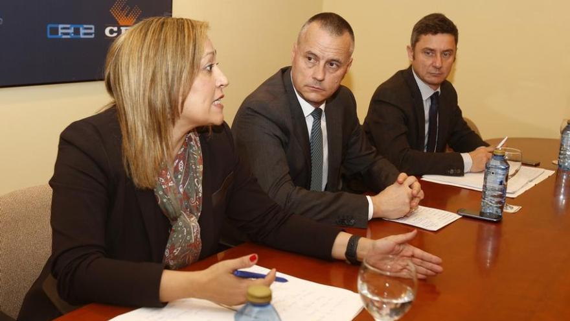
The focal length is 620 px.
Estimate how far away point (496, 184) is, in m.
2.369
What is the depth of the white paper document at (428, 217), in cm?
235.4
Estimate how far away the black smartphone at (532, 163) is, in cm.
348.8
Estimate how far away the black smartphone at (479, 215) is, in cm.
238.9
